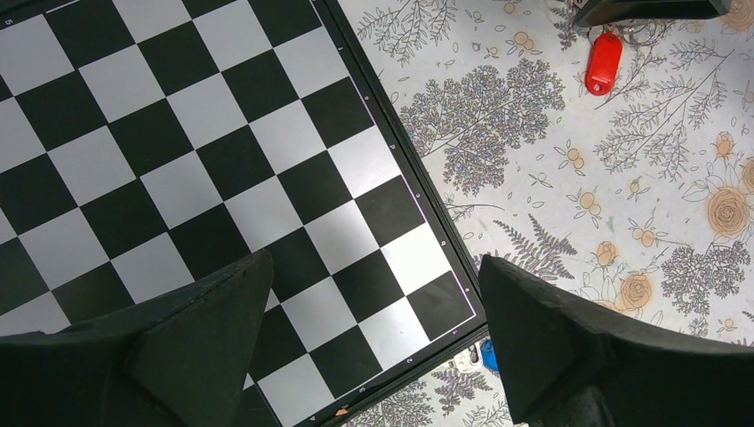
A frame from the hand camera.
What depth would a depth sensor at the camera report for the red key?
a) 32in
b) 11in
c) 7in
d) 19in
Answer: b
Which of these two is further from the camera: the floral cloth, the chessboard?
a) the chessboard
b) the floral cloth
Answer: b
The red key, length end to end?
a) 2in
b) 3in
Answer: a
